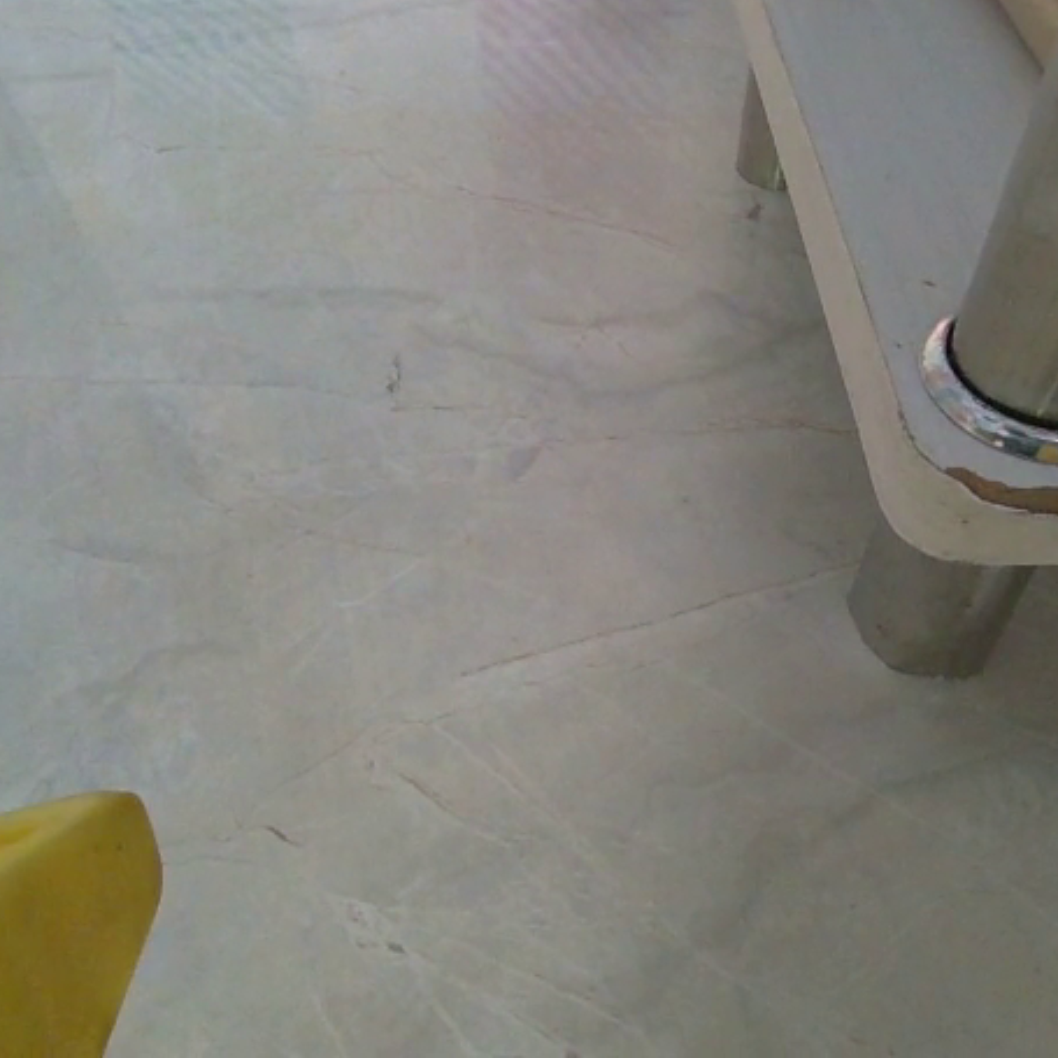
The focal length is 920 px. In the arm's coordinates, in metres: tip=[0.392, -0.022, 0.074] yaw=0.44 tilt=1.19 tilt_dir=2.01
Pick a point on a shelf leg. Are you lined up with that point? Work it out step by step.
Shelf leg: at (931, 617)
Spot straight below the gripper: (609, 993)
Error right in the image ~ 0.054 m
Error up in the image ~ 0.051 m
Image right, in the arm's axes = (cos(yaw), sin(yaw)) = (cos(0.44), sin(0.44)) = (0.905, 0.426)
Image up, in the arm's axes = (-sin(yaw), cos(yaw)) = (-0.426, 0.905)
Move = error right * image right + error up * image up = 0.054 * (0.905, 0.426) + 0.051 * (-0.426, 0.905) = (0.027, 0.069) m
New position = tip + move = (0.392, -0.022) + (0.027, 0.069) = (0.419, 0.047) m
Length of the move = sqrt(0.027**2 + 0.069**2) = 0.074 m
Lined up (within 0.02 m)? 0.074 >= 0.02, so no
